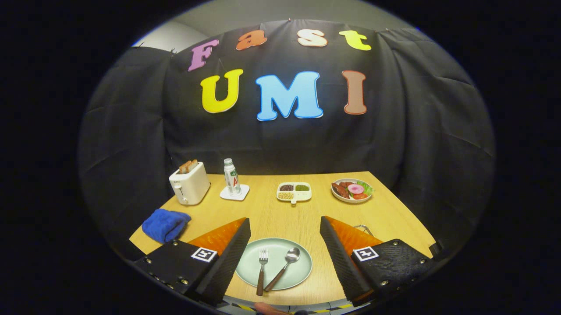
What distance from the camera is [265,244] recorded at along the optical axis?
354 millimetres

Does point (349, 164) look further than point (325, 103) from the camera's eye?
Yes

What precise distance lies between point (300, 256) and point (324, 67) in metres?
0.95

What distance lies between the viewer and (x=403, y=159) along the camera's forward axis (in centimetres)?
67.1

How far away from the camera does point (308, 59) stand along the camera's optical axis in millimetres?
583

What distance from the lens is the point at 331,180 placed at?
31.03 inches

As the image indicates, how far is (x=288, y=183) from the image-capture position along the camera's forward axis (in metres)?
0.75

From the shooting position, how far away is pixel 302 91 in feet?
2.18

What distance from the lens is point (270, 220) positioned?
1.602ft

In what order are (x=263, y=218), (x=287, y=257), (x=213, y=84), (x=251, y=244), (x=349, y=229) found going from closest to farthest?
(x=349, y=229), (x=287, y=257), (x=251, y=244), (x=263, y=218), (x=213, y=84)

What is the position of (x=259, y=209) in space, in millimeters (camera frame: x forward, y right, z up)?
(557, -101, -220)

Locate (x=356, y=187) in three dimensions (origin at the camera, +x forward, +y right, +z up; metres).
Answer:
(0.625, 0.350, -0.135)

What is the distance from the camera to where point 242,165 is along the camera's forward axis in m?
0.88

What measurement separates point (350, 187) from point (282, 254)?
48.3 centimetres

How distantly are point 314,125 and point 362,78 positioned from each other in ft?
1.48

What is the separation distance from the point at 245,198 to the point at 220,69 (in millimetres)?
905

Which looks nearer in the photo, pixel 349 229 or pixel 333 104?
pixel 349 229
